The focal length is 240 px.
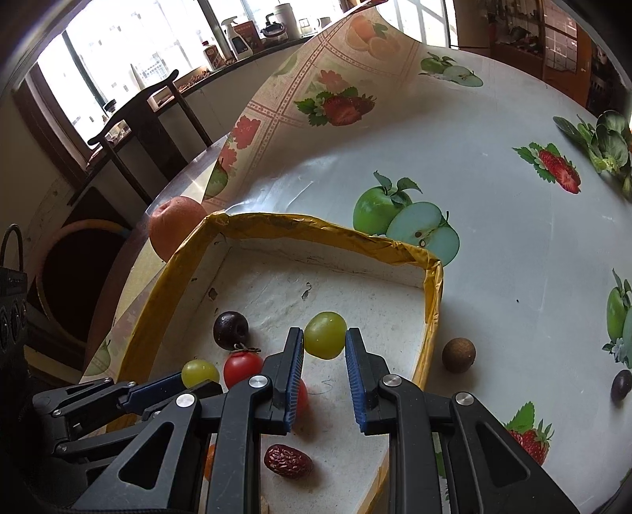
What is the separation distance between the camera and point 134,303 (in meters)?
0.214

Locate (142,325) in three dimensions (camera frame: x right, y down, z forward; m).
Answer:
(-0.139, 0.041, 0.146)

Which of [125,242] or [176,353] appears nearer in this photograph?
[176,353]

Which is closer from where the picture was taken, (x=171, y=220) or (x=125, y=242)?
(x=171, y=220)

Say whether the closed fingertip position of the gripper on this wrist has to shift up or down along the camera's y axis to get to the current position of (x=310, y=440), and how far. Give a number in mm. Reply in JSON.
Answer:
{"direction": "down", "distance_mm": 68}

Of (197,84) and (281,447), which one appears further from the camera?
(197,84)

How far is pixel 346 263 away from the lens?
0.561 ft

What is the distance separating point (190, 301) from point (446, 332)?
0.199 metres

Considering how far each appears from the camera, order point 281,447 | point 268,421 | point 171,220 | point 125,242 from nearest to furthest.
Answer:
point 268,421
point 281,447
point 171,220
point 125,242

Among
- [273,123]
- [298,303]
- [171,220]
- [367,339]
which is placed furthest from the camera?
[273,123]

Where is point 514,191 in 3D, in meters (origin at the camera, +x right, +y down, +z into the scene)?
(0.165, -0.069, 0.152)

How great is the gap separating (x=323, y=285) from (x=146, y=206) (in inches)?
43.39

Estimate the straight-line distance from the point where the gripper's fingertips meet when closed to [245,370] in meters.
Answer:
0.053

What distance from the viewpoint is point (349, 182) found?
0.686ft

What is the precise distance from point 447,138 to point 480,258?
126 mm

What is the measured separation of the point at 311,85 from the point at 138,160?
0.925 meters

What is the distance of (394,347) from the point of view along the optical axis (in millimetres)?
142

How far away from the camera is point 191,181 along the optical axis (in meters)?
0.407

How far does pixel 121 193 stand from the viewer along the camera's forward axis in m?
0.753

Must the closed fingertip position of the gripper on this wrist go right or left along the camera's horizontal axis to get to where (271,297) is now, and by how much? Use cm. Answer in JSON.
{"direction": "left", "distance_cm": 4.0}

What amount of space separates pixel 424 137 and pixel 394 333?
0.186 meters

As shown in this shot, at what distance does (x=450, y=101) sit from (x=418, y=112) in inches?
1.93

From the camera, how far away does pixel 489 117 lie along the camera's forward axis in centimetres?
17.9

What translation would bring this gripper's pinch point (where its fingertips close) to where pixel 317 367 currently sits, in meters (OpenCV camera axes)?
(-0.004, 0.025, 0.020)

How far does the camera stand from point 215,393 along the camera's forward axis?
122 millimetres

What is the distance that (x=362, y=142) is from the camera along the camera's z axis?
220mm

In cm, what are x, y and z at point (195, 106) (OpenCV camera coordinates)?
(-55.9, -72.7, 77.9)
